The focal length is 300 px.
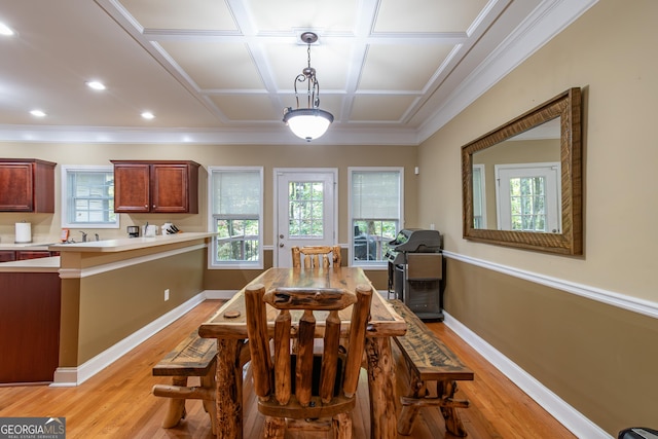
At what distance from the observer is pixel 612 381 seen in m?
1.57

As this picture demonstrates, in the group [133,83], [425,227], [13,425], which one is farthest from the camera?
[425,227]

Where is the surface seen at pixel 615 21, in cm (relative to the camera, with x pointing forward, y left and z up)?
(156, -149, 103)

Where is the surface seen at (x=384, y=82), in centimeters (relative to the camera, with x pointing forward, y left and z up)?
(314, -58, 143)

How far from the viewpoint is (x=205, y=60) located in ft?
8.88

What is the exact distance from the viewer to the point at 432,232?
3.75m

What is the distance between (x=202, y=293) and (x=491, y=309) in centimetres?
398

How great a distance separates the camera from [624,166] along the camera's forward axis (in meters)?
1.51

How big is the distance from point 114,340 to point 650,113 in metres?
4.00

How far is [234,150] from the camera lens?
4.76 m

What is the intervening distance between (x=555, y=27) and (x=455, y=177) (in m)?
1.68

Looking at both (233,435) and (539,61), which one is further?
(539,61)

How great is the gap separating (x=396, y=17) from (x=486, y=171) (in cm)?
153

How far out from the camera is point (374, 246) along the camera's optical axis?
4.88 metres

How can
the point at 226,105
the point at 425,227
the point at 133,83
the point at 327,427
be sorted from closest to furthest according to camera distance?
the point at 327,427, the point at 133,83, the point at 226,105, the point at 425,227

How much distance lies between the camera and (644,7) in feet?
4.65

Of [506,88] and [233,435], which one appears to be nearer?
[233,435]

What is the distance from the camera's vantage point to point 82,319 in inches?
91.7

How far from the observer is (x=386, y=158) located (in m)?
4.78

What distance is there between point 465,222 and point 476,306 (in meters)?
0.86

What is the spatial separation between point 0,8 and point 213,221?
314 cm

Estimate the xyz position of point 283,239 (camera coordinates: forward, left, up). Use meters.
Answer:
(4.77, 0.73, -0.31)

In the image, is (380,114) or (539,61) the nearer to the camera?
(539,61)
